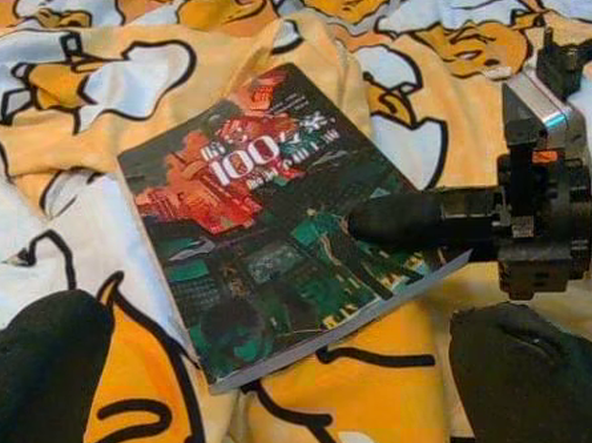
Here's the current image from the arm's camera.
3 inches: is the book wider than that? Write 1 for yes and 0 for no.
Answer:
1
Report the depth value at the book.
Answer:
12.8 inches
